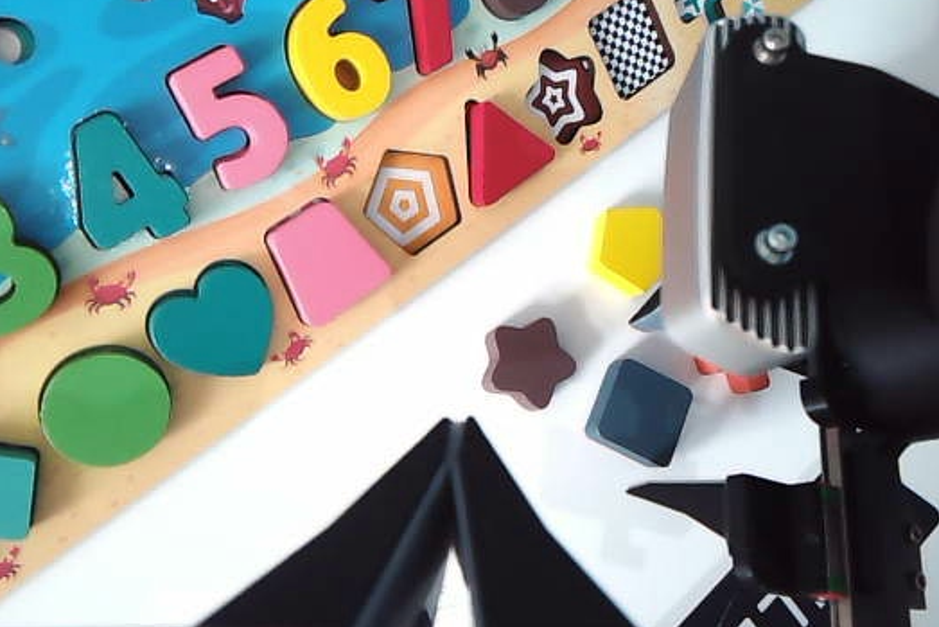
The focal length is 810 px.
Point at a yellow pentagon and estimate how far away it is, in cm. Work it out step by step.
Pixel: (625, 238)
Opposite edges: (625, 209), (625, 291)
Apparent size = 291 - 209 = 82 px
Actual size ≈ 2.7 cm
Depth = focal length × actual size / apparent size = 810 × 2.7 / 82 = 26.7 cm
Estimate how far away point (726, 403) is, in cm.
29.4
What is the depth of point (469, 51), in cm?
24.2
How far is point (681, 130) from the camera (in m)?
0.151
